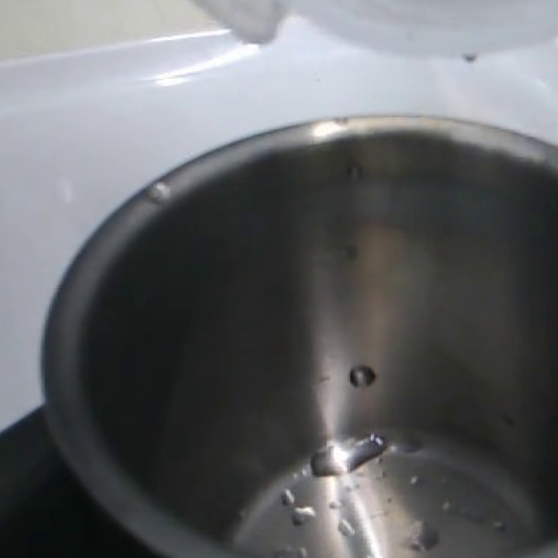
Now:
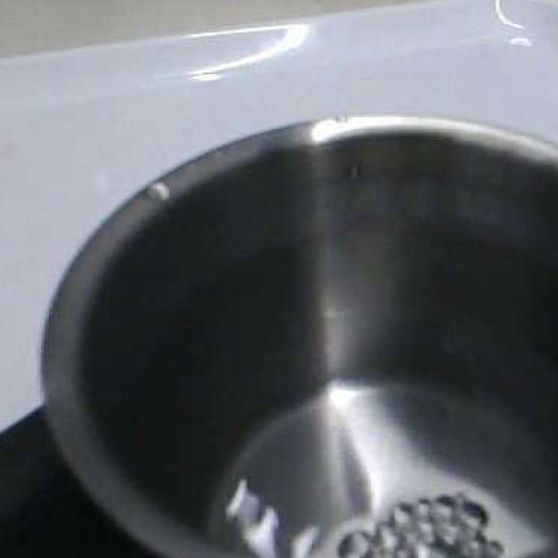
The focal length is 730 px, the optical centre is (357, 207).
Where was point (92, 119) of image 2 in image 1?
[51, 128]
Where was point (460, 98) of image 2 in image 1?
[418, 99]
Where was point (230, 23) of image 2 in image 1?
[188, 27]
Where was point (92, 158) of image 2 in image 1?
[53, 167]
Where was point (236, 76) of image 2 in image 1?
[196, 81]
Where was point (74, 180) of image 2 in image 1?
[36, 190]
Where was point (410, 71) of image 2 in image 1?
[368, 73]
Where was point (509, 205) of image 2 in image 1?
moved
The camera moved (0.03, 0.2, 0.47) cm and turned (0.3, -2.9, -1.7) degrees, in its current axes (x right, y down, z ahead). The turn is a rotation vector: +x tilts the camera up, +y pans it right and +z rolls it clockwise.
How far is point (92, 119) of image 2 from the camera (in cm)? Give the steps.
Same point in image 1: (51, 128)
Lens distortion: small
Corrected for the turn = (51, 128) rotated by (-0.3, 2.9, 1.7) degrees = (96, 125)
Disparity in y = 125 - 119 = 6 px, too small to triangulate
Depth ≈ 27.3 cm
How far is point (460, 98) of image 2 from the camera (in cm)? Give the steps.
Same point in image 1: (418, 99)
Lens distortion: small
Corrected for the turn = (418, 99) rotated by (-0.3, 2.9, 1.7) degrees = (458, 105)
Disparity in y = 105 - 98 = 7 px, too small to triangulate
Depth ≈ 28.0 cm
